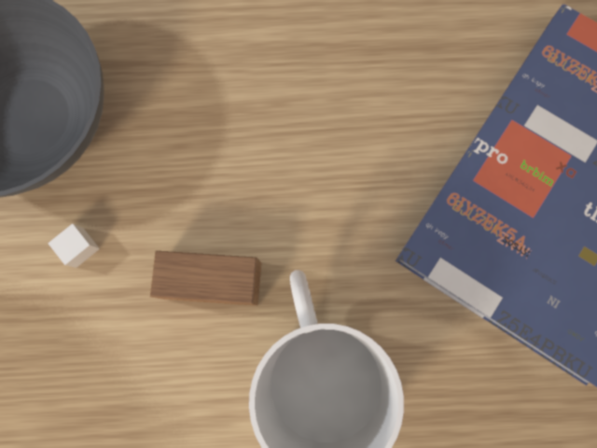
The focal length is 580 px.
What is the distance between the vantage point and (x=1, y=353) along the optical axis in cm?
43.1

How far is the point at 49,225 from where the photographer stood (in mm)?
447

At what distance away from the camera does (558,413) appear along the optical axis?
406 mm

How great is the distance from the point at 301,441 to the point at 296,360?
5.4 cm

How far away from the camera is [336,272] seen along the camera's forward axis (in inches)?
16.95

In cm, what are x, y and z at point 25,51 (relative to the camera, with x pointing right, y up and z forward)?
(-21.4, 13.5, 45.9)

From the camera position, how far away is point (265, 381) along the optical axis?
0.371 m

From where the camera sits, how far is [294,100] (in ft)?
1.495

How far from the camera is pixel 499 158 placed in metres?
0.419

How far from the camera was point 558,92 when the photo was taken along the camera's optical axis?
426 millimetres

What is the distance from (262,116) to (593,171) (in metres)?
0.250

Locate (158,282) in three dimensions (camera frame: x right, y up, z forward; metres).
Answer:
(-0.096, -0.040, 0.400)

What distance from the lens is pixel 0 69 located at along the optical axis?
462mm

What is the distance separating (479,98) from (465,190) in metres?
0.084

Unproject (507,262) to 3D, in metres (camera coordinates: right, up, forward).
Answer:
(0.148, -0.027, 0.406)

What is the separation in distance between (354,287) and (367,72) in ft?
0.559
